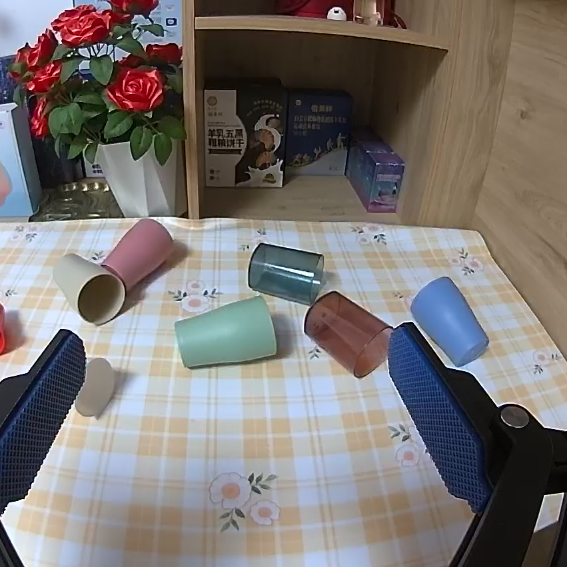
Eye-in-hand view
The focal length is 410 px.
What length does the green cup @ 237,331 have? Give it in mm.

103 mm

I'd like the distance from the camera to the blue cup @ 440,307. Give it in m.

0.459 m

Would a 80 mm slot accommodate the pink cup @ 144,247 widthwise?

Yes

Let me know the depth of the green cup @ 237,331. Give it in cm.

43.0 cm

